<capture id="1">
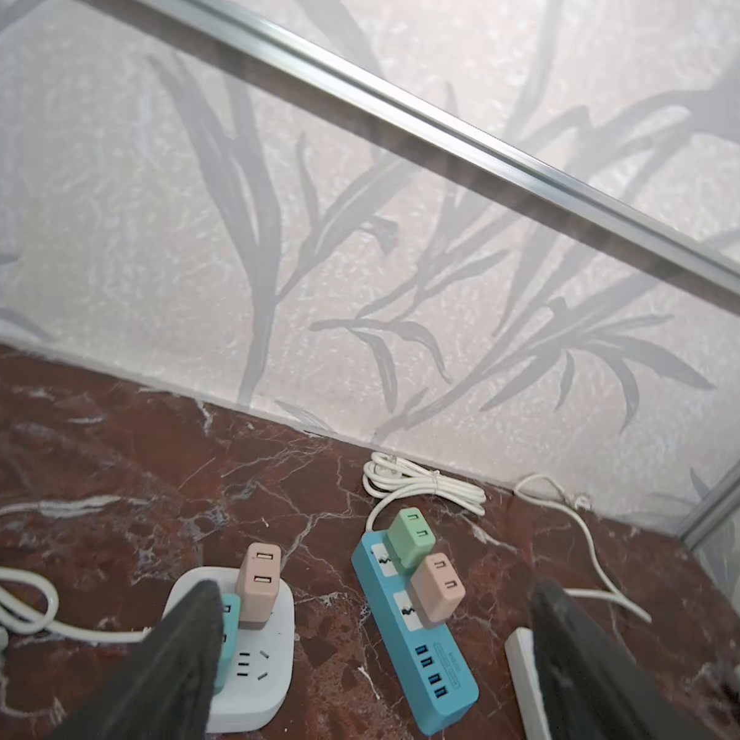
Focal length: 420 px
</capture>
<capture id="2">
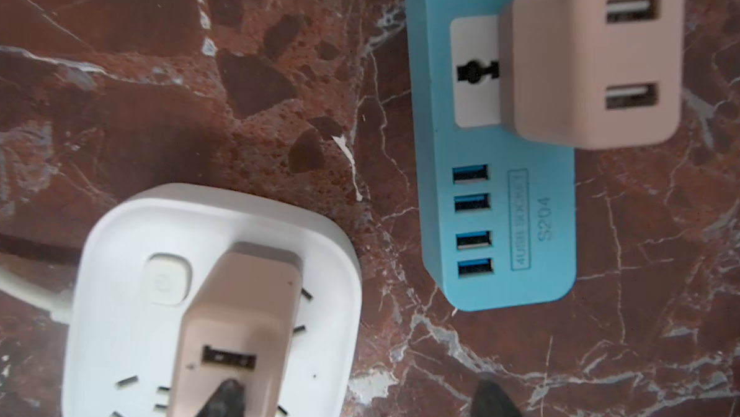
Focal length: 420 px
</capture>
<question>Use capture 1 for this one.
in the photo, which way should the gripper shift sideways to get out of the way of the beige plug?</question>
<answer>right</answer>
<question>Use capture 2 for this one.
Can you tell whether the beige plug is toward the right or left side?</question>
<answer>right</answer>
